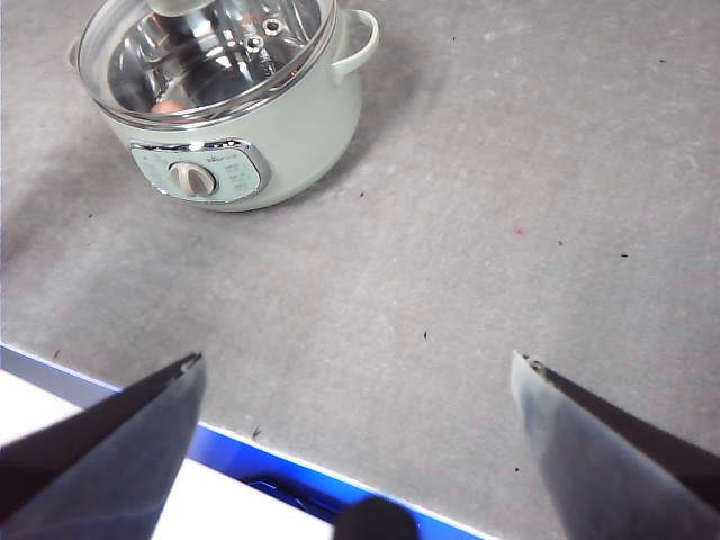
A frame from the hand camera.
Considering only the image's vertical axis, to reach the knob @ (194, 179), which way does the lid need to move? Return JSON.
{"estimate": "down"}
Is the knob narrow enough for the robot's fingers, which open to 7 centimetres? Return JSON.
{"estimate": true}
